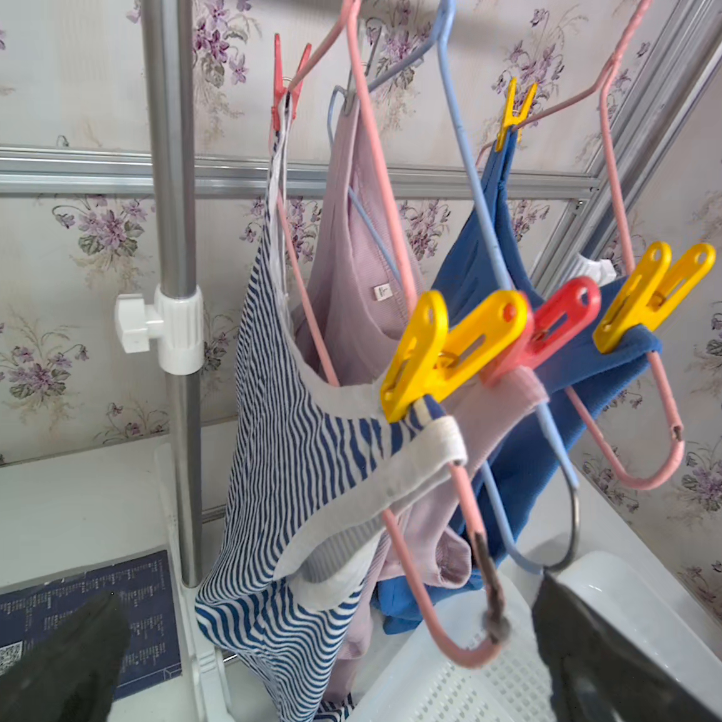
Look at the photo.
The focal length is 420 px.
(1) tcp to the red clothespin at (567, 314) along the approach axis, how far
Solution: 9.1cm.
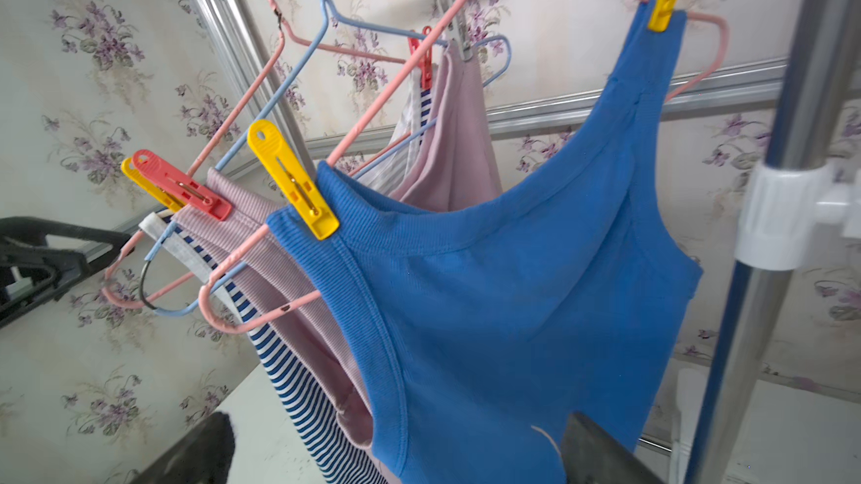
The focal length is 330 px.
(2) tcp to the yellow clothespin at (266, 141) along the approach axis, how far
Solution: 8.3cm.
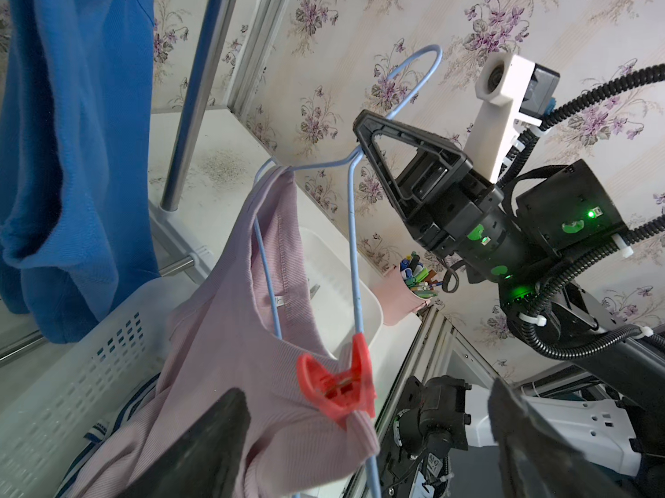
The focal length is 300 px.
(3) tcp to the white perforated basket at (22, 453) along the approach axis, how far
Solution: 7.6cm.
